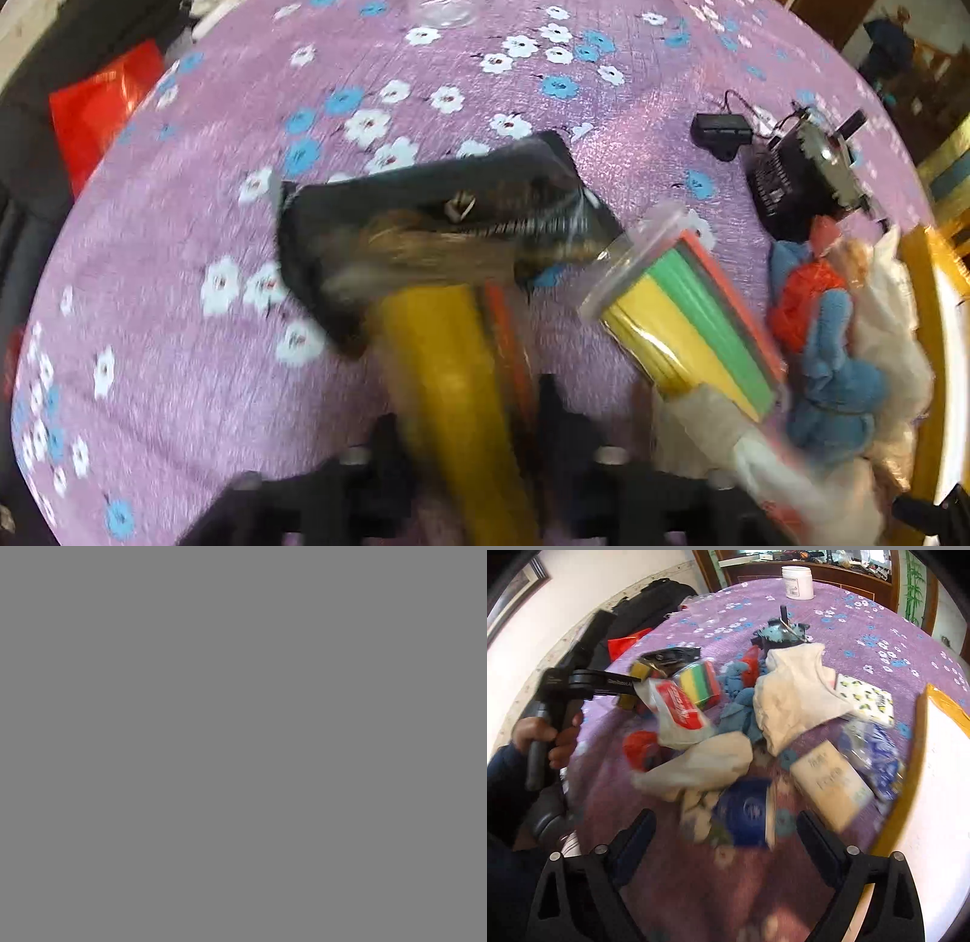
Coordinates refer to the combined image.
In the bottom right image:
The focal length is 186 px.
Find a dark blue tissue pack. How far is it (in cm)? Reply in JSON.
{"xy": [748, 814], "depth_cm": 13.5}
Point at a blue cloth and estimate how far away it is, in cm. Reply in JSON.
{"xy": [739, 707], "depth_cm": 16.5}
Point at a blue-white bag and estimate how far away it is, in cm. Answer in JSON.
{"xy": [876, 757], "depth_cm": 11.2}
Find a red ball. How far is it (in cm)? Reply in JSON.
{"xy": [637, 750], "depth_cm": 18.3}
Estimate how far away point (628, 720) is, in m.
0.252
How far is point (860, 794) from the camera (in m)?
0.114
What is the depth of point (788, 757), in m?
0.164
